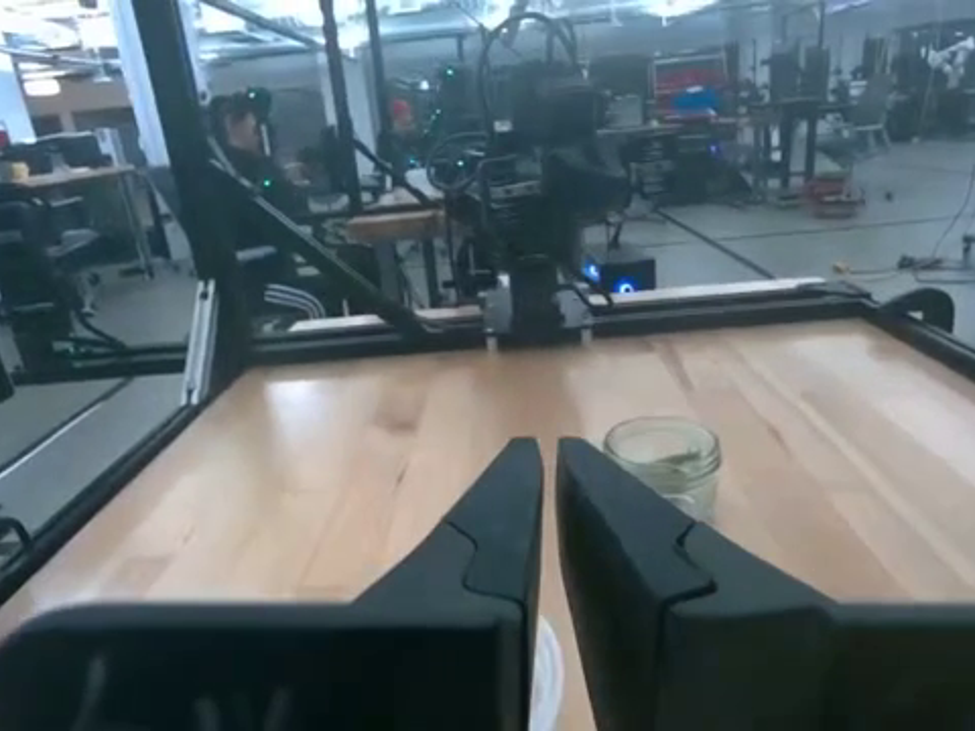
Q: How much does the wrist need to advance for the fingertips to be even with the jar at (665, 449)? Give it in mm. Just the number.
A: 281
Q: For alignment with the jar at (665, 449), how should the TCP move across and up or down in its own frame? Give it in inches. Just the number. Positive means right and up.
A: (4.0, -5.7)
